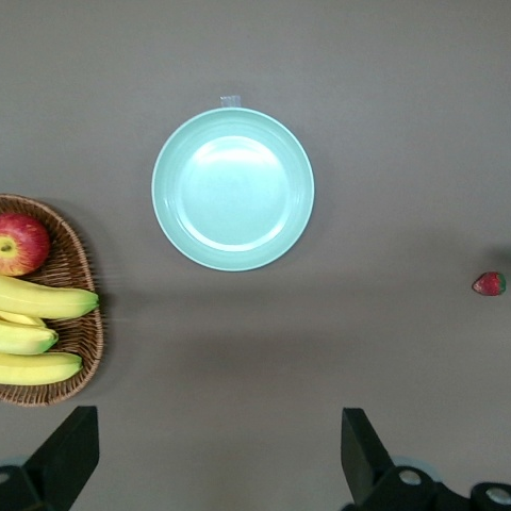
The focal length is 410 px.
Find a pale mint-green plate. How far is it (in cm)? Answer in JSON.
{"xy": [233, 183], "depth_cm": 51.9}
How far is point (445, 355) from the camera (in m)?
0.55
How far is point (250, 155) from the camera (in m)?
0.51
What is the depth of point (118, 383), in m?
0.57
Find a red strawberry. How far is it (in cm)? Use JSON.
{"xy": [491, 284], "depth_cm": 52.1}
